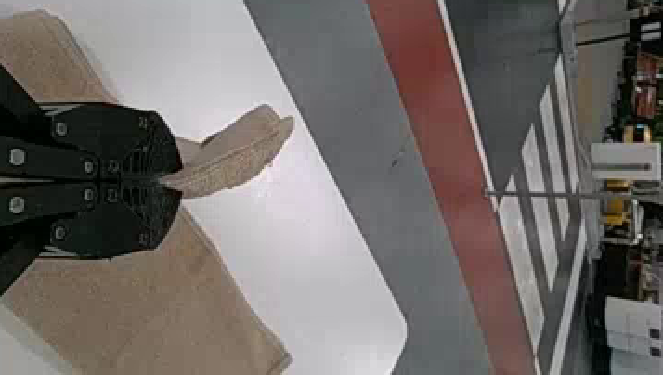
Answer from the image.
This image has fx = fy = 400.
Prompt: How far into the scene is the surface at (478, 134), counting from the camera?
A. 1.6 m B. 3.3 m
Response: B

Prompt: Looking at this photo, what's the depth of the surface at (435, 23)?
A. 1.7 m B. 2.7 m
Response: B

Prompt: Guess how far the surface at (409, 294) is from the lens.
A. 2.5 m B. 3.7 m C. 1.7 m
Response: A

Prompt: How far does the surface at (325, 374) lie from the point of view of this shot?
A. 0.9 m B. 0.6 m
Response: B

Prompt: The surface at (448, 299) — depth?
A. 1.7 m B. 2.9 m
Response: B

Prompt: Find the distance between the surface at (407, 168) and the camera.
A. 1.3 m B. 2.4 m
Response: B

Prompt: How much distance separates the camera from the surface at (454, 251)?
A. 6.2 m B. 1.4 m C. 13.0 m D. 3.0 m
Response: D

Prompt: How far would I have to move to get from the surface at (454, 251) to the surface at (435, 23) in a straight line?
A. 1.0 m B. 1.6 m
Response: B

